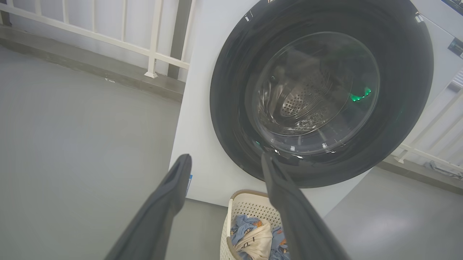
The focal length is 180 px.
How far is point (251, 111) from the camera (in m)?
0.46
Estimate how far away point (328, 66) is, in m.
0.42
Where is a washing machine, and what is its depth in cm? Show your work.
Location: (315, 70)
Edge pixels: (181, 108), (423, 108)
Apparent size = 423 - 181 = 242 px
True size ≈ 56.6 cm
Distance from the camera = focal length × true size / apparent size = 180 × 56.6 / 242 = 42.1 cm
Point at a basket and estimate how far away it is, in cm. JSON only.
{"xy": [250, 202], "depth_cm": 60.4}
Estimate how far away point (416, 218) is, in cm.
104.9
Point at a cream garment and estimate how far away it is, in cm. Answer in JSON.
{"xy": [254, 244], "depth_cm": 50.8}
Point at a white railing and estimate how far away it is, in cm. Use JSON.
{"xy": [175, 61], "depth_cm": 121.1}
